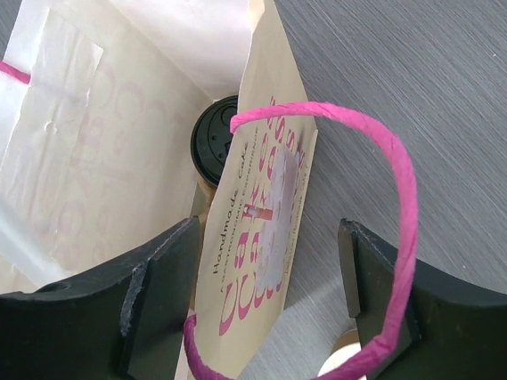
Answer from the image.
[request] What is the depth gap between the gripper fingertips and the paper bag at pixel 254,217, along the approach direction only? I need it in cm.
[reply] 3.6 cm
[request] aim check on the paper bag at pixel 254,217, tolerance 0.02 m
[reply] no
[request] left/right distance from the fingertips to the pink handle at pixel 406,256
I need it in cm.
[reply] right by 3.3 cm
